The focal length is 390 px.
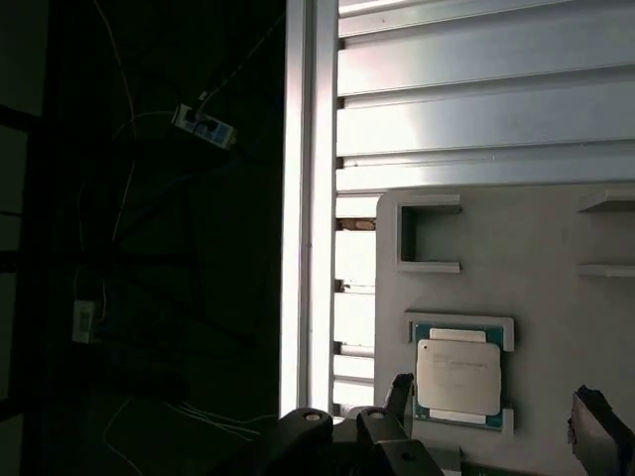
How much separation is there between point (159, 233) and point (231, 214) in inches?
11.12

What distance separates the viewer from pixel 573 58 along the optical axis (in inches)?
7.58

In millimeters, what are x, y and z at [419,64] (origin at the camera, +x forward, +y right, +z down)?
(222, 59, -103)

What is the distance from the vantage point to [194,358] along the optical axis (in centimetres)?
118.0

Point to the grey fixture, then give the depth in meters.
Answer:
(536, 269), 0.190 meters

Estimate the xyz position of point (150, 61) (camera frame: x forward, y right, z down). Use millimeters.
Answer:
(1288, -546, -607)

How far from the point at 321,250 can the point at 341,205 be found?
30 millimetres

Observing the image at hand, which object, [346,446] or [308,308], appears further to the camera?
[308,308]

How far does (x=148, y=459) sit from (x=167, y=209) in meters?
0.80

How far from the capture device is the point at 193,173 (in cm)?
120.1

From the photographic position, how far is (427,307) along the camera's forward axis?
0.21 metres

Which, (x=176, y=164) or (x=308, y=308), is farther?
(x=176, y=164)

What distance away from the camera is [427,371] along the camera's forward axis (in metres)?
0.20

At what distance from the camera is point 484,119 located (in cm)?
20.9

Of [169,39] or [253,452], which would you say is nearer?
[253,452]

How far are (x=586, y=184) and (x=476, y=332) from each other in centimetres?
8.8

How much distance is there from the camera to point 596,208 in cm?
17.7

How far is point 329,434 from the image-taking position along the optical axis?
114 millimetres
